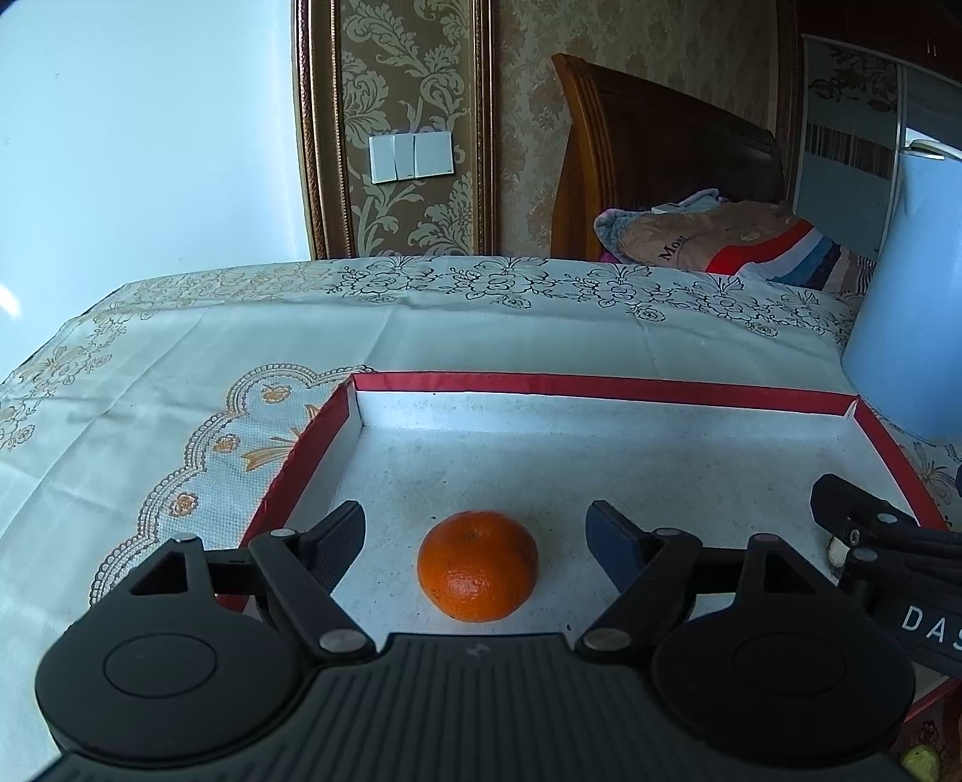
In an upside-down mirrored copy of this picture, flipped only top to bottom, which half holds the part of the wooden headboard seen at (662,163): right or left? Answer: right
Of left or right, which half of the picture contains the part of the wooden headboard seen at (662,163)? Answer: right
